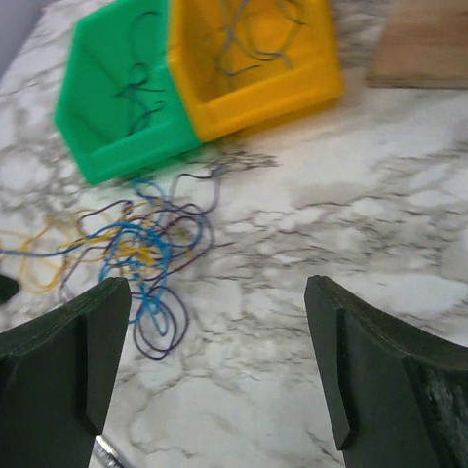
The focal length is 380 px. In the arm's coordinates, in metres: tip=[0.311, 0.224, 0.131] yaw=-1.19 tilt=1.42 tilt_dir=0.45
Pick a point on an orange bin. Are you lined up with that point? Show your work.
Orange bin: pixel (251, 62)
Going straight down, the gripper lands at: (300, 351)
Error right in the picture ~ -0.016 m
Error up in the picture ~ 0.273 m
Picture right, in the arm's axes = (cos(yaw), sin(yaw)) = (cos(-1.19), sin(-1.19)) = (0.372, -0.928)
Picture up, in the arm's axes = (-sin(yaw), cos(yaw)) = (0.928, 0.372)
Move = error right * picture right + error up * picture up = -0.016 * (0.372, -0.928) + 0.273 * (0.928, 0.372) = (0.247, 0.116) m
Target = tip + move = (0.311, 0.224) + (0.247, 0.116) = (0.558, 0.340) m
Length of the move = sqrt(0.247**2 + 0.116**2) = 0.273 m
Lined up (within 0.02 m)? 0.273 >= 0.02, so no
